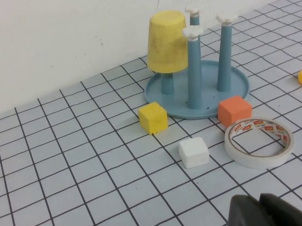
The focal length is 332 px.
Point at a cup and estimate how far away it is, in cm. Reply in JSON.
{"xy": [167, 41], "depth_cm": 53.0}
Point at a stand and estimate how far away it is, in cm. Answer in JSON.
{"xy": [236, 81], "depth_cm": 62.0}
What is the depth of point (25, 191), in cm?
49.2
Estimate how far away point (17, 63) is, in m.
0.634
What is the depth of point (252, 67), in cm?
66.3
